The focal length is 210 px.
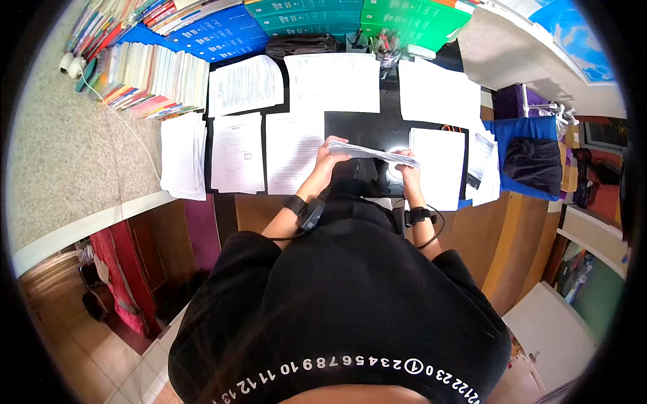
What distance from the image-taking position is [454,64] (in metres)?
0.560

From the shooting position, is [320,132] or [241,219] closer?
[320,132]

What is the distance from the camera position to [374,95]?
2.086 feet

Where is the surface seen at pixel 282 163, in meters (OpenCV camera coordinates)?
(-0.137, -0.113, 0.724)

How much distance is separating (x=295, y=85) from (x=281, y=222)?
50.4 centimetres

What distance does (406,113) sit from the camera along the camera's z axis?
64.4 cm

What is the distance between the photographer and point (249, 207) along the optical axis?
1.490 metres

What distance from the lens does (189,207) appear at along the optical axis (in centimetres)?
157.3

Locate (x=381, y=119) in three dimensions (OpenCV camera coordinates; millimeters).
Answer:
(209, -262, 656)

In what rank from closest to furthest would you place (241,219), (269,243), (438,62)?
(269,243)
(438,62)
(241,219)

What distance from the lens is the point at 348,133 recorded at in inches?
26.82

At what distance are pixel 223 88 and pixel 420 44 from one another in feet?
2.469

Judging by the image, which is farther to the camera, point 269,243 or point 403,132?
point 403,132

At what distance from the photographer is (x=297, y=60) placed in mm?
578

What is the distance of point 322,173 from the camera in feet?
1.527

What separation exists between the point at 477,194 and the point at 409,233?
2.577 feet

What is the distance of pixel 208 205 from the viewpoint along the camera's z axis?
1540 millimetres

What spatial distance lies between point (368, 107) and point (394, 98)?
0.102m

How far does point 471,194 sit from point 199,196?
1338 mm

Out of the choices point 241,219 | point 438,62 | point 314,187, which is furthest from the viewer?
point 241,219

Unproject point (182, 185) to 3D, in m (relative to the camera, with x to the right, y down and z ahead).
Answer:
(-0.586, -0.041, 0.732)

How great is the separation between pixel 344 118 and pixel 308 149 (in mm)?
164
